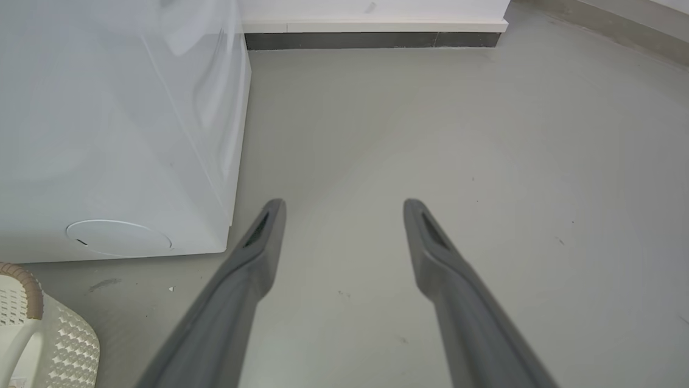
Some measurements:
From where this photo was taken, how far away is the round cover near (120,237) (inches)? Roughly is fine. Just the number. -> 14
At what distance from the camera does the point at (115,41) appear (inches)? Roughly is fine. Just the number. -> 8
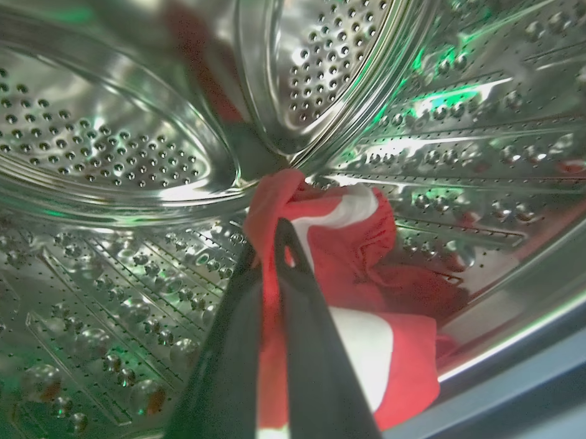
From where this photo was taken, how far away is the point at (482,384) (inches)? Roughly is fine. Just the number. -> 6
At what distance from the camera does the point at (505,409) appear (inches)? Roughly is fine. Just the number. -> 6
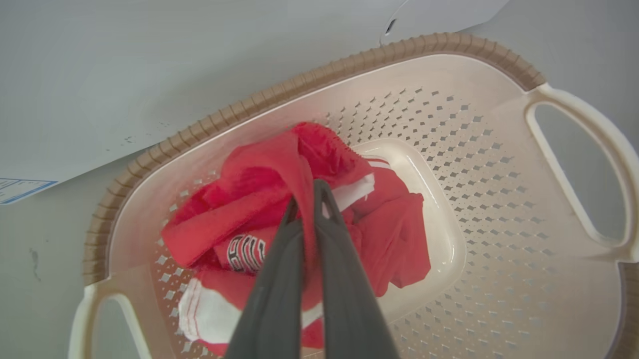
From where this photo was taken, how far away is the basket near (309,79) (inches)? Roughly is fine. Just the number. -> 6
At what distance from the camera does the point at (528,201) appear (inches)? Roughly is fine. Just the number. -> 8
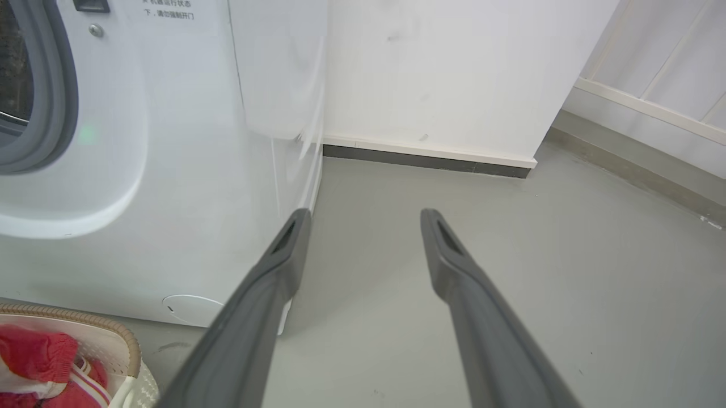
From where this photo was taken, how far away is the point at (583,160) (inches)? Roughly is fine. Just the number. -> 43
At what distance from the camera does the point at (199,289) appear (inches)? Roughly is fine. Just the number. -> 14
